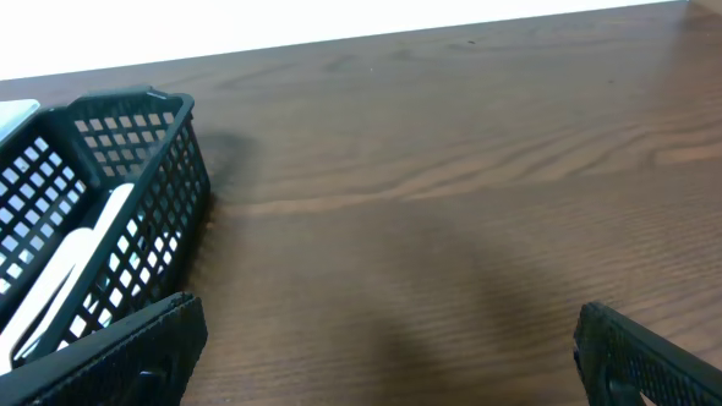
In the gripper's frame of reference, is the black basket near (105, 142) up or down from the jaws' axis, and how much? The TCP, moving up or down in the gripper's frame to center on the black basket near (105, 142), needs to go 3.7 cm down.
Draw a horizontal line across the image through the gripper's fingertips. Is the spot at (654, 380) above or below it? The spot at (654, 380) appears below the gripper's fingertips in the image.
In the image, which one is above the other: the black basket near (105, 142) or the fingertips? In the image, the black basket near (105, 142) is above the fingertips.
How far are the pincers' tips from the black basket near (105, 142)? The distance separating the black basket from the fingertips is 35.2 cm.
